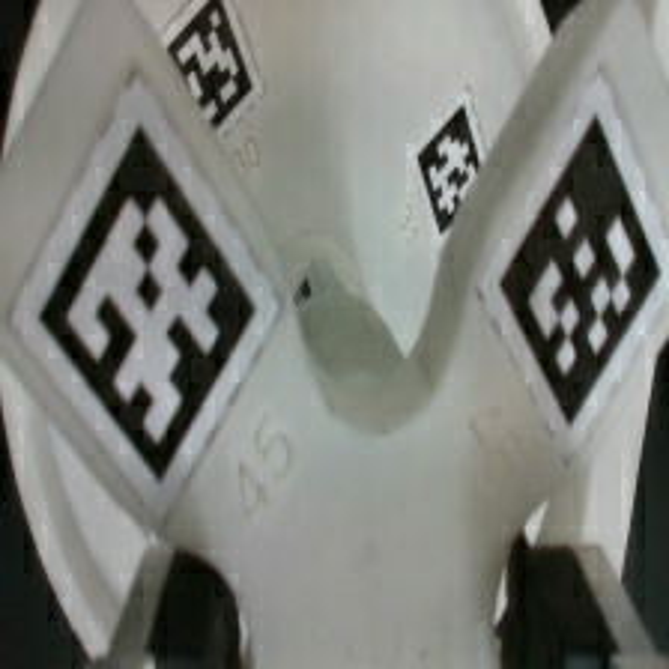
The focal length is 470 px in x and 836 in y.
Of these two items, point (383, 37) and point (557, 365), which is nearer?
point (557, 365)

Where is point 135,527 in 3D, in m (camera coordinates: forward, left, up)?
(0.175, 0.075, -0.041)

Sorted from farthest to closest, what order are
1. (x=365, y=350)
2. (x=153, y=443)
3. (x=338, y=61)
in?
(x=338, y=61)
(x=365, y=350)
(x=153, y=443)

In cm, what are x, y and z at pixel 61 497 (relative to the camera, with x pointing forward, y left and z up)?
(16.5, 9.7, -3.3)

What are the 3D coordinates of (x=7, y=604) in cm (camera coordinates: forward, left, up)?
(17.8, 12.6, -5.9)

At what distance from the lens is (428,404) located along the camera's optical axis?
0.068 metres

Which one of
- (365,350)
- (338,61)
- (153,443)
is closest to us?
(153,443)

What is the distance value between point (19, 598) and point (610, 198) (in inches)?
8.12

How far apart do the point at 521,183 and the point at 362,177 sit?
0.107 m

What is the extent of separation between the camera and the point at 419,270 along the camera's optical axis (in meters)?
0.177

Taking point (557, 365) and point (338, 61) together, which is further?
point (338, 61)

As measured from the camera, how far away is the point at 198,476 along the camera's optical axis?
63 millimetres

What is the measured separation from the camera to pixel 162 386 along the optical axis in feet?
0.200

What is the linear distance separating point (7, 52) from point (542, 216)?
163 millimetres

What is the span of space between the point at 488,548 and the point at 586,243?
0.030 m

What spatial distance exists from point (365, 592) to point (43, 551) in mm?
136

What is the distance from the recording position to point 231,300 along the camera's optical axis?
2.36 inches

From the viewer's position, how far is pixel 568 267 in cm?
7.0

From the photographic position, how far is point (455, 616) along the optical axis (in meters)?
0.073

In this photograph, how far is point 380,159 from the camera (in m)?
0.169

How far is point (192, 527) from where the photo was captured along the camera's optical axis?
0.065 m

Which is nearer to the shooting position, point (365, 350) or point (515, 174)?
point (515, 174)

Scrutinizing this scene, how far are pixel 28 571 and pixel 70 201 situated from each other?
0.160m
